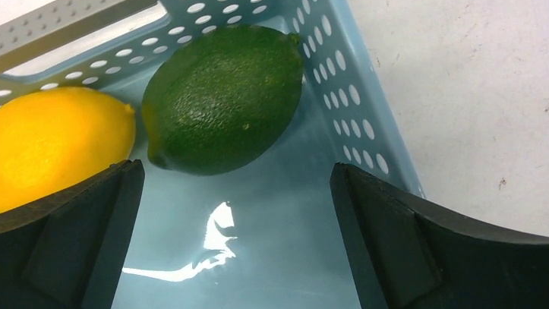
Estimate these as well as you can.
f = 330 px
Is the yellow lemon less or more of a hazard to an arm working on the right side of the view than to one on the left? less
If a crop mistakenly cut the yellow lemon out of the photo, which half was kept, left or right? right
